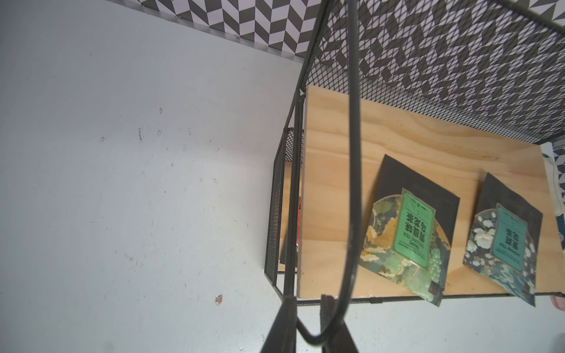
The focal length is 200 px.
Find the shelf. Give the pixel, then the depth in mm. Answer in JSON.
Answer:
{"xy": [336, 128], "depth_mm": 177}

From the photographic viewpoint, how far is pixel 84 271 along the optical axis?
232 millimetres

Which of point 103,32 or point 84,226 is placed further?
point 103,32

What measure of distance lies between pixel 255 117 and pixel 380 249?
26.0cm

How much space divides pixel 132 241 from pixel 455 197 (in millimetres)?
368

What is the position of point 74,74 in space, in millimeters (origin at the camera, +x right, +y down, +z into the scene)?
(-294, -138, 269)

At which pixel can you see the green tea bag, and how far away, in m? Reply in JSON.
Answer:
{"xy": [413, 232], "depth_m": 0.163}

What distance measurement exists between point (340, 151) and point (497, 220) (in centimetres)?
17.2

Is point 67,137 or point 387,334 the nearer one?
point 67,137

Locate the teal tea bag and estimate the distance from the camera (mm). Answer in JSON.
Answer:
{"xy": [507, 242], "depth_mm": 191}

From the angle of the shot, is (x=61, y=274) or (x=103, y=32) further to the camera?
(x=103, y=32)

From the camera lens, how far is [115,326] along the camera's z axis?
0.23 metres

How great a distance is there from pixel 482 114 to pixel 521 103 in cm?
6.7

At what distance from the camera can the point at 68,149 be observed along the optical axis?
0.823 feet

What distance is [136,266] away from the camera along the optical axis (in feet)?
0.81

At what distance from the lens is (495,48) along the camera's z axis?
331 millimetres

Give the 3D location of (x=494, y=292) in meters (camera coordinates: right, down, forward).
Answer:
(0.190, 0.096, 0.183)

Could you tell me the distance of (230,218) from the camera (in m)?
0.28

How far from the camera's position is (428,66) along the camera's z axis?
37.4cm

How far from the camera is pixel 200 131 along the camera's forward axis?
0.968 ft
